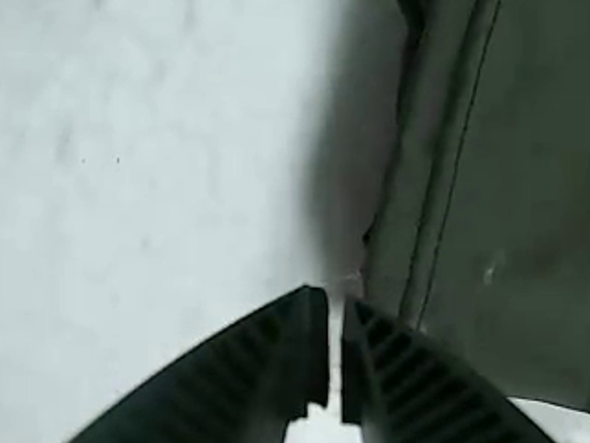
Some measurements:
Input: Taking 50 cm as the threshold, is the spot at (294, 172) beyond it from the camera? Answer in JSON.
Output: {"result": false}
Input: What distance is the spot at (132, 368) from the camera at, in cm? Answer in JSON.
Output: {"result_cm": 27.4}
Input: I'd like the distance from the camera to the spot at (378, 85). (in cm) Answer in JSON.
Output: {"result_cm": 26.5}
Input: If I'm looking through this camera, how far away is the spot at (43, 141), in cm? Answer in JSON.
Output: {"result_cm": 26.1}
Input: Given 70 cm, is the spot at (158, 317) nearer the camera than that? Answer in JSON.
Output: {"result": true}
